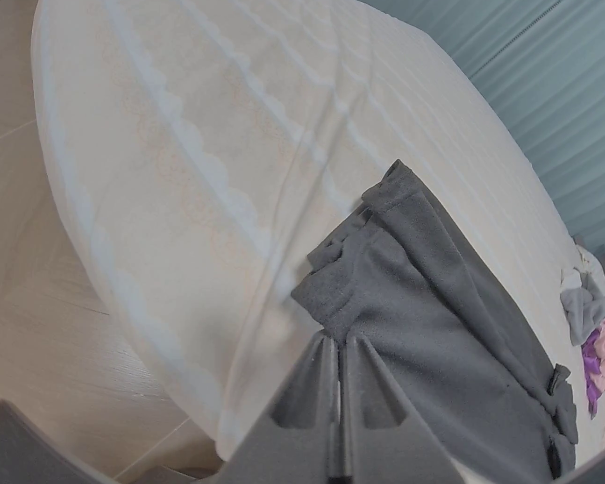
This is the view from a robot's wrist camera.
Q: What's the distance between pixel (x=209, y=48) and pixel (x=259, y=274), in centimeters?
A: My estimate is 19.5 cm.
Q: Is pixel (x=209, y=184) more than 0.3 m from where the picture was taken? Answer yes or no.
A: No
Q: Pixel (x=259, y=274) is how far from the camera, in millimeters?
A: Close to 134 mm.
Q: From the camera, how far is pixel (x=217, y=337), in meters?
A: The depth is 0.115 m.
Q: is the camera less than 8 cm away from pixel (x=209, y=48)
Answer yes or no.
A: No
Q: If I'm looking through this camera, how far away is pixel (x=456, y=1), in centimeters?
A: Depth: 82.1 cm.
